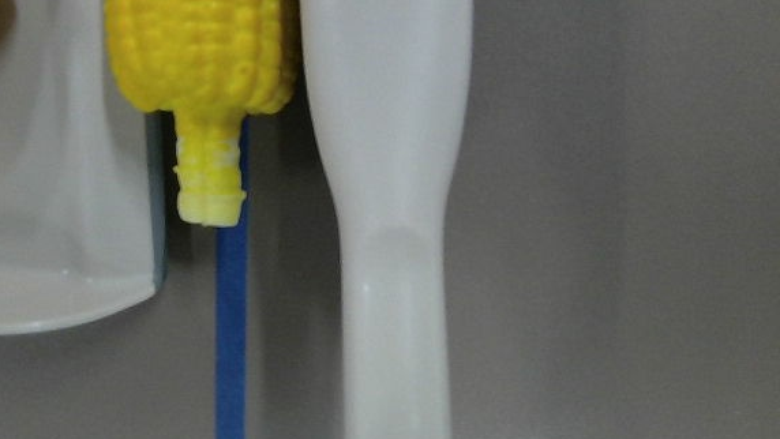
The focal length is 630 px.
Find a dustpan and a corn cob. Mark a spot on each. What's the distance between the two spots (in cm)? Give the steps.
Dustpan: at (48, 246), depth ≈ 19.9 cm
Corn cob: at (199, 4), depth ≈ 15.1 cm
Gap across the image ≈ 8.2 cm
Depth gap = 19.9 - 15.1 = 4.8 cm
Straight-line distance = sqrt(gap across the image^2 + depth gap^2) = sqrt(8.2^2 + 4.8^2) = 9.5 cm
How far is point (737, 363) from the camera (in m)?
0.218
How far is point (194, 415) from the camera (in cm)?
21.4
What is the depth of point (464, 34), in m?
0.132
